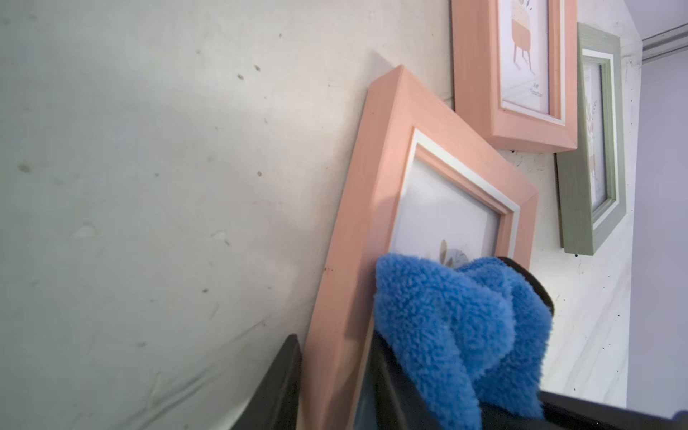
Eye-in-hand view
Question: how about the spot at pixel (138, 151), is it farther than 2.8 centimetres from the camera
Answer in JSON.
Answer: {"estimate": true}

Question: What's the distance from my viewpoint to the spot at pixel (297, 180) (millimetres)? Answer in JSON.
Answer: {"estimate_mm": 92}

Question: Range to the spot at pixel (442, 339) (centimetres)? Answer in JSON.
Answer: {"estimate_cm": 7.2}

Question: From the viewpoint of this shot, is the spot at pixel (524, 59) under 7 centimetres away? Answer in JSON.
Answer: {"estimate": false}

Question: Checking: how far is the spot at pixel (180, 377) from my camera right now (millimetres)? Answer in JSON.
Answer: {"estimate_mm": 75}

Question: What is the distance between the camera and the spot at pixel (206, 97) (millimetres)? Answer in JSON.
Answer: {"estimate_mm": 77}

